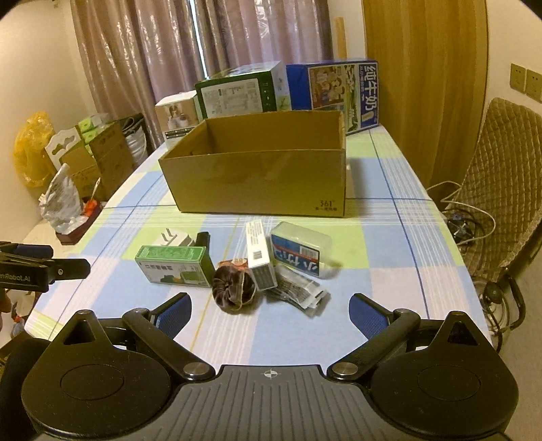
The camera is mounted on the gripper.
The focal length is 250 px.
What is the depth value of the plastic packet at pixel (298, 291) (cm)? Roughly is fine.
~31cm.
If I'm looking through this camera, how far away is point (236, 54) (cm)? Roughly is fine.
~130cm.
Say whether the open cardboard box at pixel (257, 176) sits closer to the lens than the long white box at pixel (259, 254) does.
No.
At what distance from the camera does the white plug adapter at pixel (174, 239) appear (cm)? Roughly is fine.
~41cm.
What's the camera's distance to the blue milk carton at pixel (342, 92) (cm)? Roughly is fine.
~60cm.
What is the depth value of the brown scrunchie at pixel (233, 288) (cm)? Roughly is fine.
~31cm.
